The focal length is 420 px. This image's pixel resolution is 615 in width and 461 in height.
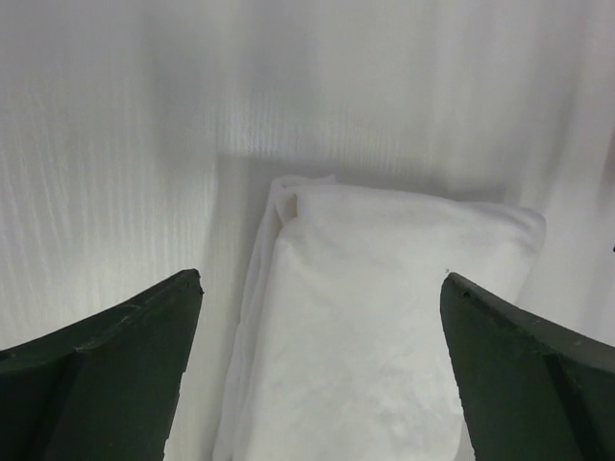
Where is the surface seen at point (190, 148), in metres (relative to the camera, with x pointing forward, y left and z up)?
(0.206, 0.058, 0.041)

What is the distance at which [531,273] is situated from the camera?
0.38 m

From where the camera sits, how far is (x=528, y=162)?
0.33m

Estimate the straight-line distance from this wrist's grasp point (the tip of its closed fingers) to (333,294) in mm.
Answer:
130

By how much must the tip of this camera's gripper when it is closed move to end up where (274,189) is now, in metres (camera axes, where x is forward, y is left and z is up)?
(0.084, 0.022, 0.042)

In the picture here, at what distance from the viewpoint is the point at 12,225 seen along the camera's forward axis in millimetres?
181

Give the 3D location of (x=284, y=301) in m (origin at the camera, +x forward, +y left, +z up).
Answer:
(0.260, 0.014, -0.044)

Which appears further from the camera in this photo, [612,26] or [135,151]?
[612,26]

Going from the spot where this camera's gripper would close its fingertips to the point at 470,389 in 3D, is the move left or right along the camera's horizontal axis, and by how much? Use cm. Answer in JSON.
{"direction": "right", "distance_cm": 4.4}

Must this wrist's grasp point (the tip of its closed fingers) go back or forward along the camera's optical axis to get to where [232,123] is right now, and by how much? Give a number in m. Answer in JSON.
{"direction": "forward", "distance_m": 0.063}

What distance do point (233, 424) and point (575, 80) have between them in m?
0.37

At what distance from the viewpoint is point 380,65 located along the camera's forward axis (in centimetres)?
24.1

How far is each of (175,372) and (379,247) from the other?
0.593ft

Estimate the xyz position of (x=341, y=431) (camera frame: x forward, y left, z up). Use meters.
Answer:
(0.308, -0.025, -0.150)

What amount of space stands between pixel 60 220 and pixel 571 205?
0.41 m

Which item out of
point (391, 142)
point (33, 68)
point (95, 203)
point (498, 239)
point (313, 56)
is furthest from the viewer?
point (498, 239)

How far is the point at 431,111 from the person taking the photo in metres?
0.27

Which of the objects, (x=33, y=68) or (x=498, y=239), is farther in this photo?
(x=498, y=239)

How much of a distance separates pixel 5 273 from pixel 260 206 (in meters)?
0.12

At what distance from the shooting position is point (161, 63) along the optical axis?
189 millimetres

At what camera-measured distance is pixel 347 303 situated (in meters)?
0.28

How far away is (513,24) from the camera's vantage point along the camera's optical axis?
279 mm

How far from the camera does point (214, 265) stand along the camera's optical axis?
9.09 inches

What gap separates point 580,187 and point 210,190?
346 millimetres

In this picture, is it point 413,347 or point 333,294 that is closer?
point 333,294

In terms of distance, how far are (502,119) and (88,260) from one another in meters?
0.28

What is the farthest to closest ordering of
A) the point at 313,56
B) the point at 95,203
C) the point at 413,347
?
the point at 413,347 → the point at 313,56 → the point at 95,203
